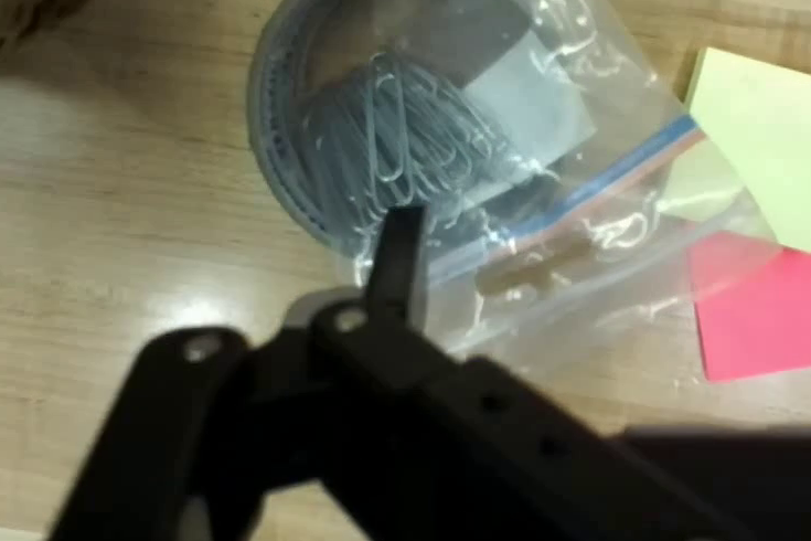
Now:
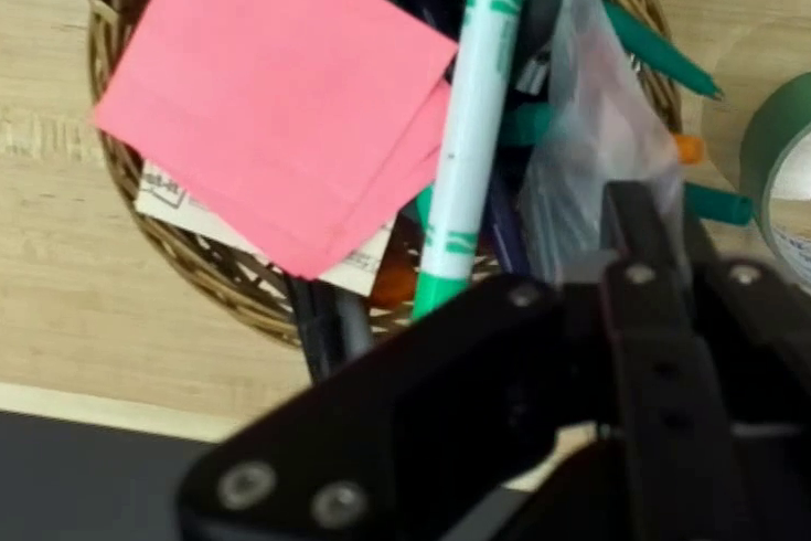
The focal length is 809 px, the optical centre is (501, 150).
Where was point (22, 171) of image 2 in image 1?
out of view
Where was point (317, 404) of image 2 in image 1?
on the gripper
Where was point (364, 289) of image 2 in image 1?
out of view
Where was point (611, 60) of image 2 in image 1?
out of view
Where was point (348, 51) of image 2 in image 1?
out of view
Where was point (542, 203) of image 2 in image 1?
out of view
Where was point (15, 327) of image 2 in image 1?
out of view
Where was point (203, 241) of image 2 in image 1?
out of view
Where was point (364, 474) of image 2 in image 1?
on the gripper
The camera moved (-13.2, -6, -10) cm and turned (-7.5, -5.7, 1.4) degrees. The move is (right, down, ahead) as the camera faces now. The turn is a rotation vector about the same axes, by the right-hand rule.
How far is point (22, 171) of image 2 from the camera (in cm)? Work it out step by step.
In image 1: out of view, so can't triangulate
Depth: about 38.9 cm
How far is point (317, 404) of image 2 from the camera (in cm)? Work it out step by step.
In image 1: it moves with the camera, so can't triangulate
Depth: about 9.5 cm
